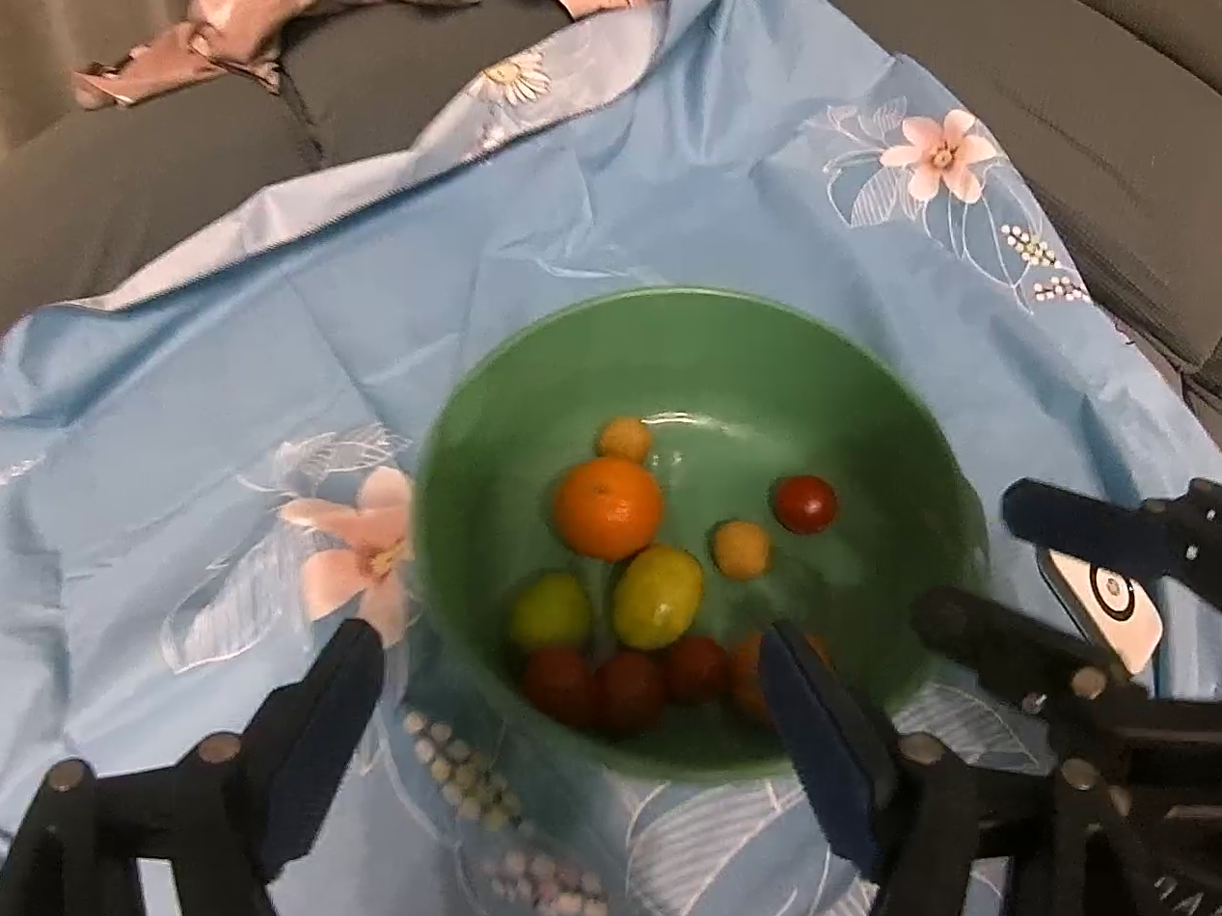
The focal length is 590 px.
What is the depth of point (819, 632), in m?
0.234
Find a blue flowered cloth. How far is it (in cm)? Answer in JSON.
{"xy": [85, 546], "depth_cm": 27.6}
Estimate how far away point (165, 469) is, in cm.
31.0
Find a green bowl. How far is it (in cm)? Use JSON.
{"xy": [749, 394], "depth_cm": 28.2}
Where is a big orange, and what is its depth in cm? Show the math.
Location: (611, 498)
Edge pixels: (556, 495), (659, 521)
Apparent size = √((659 − 556)² + (521 − 495)²) = 106 px
Physical size ≈ 4.5 cm
Distance = focal length × physical size ÷ apparent size = 590 × 4.5 ÷ 106 = 25.0 cm
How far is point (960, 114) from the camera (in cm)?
38.7
